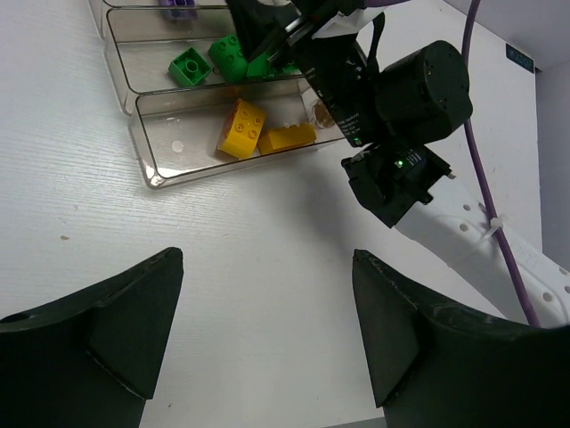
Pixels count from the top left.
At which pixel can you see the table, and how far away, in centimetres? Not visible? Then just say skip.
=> <80, 205>, 33.1 cm
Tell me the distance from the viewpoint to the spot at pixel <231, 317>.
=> about 39.2 cm
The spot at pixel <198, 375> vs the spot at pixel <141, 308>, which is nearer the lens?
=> the spot at pixel <141, 308>
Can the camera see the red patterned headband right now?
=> no
